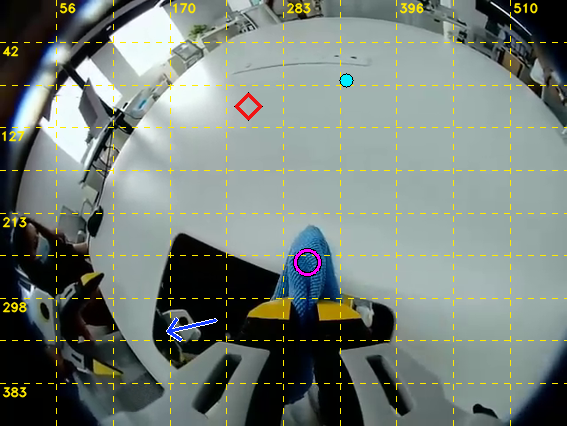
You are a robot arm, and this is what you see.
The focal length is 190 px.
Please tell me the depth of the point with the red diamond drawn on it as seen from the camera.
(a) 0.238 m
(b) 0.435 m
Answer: (a) 0.238 m
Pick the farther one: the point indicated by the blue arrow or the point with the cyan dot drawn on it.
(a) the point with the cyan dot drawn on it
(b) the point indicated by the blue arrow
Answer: (a) the point with the cyan dot drawn on it
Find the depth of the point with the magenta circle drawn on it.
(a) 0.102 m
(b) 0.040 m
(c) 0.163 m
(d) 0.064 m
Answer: (a) 0.102 m
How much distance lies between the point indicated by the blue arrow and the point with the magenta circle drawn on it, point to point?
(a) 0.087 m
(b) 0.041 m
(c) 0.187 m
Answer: (c) 0.187 m
